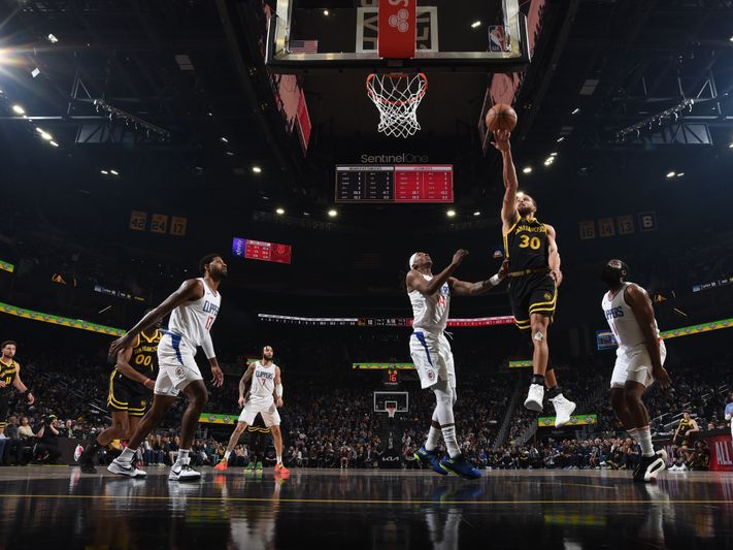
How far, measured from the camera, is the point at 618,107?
51.3 ft

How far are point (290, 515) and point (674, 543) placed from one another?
1.65 m

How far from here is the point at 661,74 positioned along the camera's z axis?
1480 centimetres

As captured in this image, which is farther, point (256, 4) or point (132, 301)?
point (132, 301)

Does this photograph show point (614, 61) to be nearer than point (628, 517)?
No

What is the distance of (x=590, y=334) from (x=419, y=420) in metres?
11.0

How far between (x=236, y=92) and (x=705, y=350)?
24.4 meters

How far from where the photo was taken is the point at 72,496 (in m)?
3.40

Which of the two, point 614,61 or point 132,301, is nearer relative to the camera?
point 614,61

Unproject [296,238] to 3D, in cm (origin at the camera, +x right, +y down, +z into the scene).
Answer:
(-384, -198, 2909)

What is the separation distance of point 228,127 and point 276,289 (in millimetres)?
14350

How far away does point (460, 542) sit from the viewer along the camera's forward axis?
1.78 metres

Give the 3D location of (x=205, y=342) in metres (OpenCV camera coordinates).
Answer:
(-1.72, 0.72, 5.70)

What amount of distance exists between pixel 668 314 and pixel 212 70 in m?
22.6

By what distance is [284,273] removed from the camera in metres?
29.7

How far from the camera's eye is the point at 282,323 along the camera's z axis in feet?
104

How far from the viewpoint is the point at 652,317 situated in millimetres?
4872

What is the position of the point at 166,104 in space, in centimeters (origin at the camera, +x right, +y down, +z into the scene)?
(-584, -497, 1556)

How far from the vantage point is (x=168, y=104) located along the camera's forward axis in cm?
1558

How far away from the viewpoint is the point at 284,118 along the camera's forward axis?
1550 cm

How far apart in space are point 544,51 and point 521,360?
20825mm

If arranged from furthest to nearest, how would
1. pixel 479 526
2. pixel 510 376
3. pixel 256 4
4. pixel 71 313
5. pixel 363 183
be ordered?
pixel 510 376, pixel 71 313, pixel 363 183, pixel 256 4, pixel 479 526

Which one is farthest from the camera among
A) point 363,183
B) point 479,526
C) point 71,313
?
point 71,313
